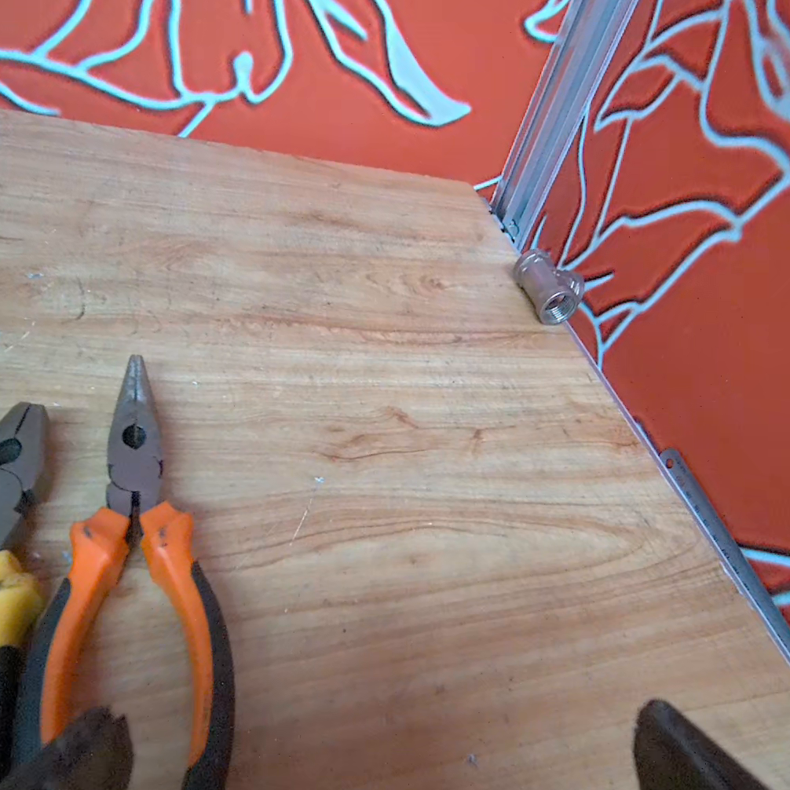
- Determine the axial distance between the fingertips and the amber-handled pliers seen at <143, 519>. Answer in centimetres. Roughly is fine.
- 9cm more.
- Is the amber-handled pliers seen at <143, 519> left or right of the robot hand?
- Confirmed: left.
